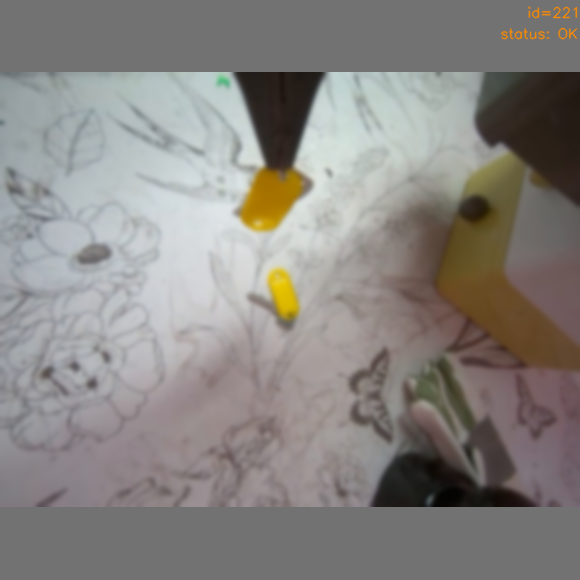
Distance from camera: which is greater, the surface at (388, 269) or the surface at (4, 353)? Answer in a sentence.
The more distant is the surface at (388, 269).
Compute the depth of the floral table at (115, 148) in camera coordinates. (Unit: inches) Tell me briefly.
About 8.2 in from the camera.
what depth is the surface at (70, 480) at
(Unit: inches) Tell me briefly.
6.5 in from the camera.
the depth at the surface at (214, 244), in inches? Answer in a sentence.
It's 8.8 in away.
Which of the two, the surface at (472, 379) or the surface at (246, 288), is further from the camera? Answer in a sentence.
The surface at (472, 379) is more distant.
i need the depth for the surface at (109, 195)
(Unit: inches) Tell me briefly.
Close to 7.9 in.
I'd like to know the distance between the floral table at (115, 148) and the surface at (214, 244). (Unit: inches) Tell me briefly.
Straight line: 4.4 in.
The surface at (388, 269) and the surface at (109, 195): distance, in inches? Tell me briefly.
Just about 11.4 in.
